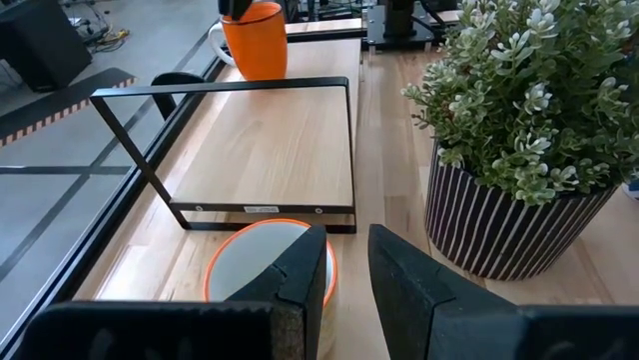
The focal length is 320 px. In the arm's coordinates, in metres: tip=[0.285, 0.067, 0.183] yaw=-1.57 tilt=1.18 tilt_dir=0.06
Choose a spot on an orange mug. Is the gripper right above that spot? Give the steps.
Orange mug: pixel (254, 34)
Spot straight below the gripper: below the image
Gap right in the image ~ -0.110 m
Gap up in the image ~ 0.385 m
Image right, in the arm's axes = (cos(yaw), sin(yaw)) = (cos(-1.57), sin(-1.57)) = (0.001, -1.000)
Image up, in the arm's axes = (-sin(yaw), cos(yaw)) = (1.000, 0.001)
Move = gap right * image right + gap up * image up = -0.110 * (0.001, -1.000) + 0.385 * (1.000, 0.001) = (0.385, 0.110) m
New position = tip + move = (0.285, 0.067) + (0.385, 0.110) = (0.670, 0.177) m
Length of the move = sqrt(0.385**2 + 0.110**2) = 0.400 m
Lined up (within 0.02 m)? 0.400 >= 0.02, so no
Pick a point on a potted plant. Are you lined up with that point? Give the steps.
Potted plant: pixel (526, 104)
Spot straight below the gripper: below the image
Gap right in the image ~ 0.102 m
Gap up in the image ~ 0.093 m
Image right, in the arm's axes = (cos(yaw), sin(yaw)) = (cos(-1.57), sin(-1.57)) = (0.001, -1.000)
Image up, in the arm's axes = (-sin(yaw), cos(yaw)) = (1.000, 0.001)
Move = gap right * image right + gap up * image up = 0.102 * (0.001, -1.000) + 0.093 * (1.000, 0.001) = (0.093, -0.102) m
New position = tip + move = (0.285, 0.067) + (0.093, -0.102) = (0.378, -0.035) m
Length of the move = sqrt(0.093**2 + (-0.102)**2) = 0.138 m
Lined up (within 0.02 m)? 0.138 >= 0.02, so no
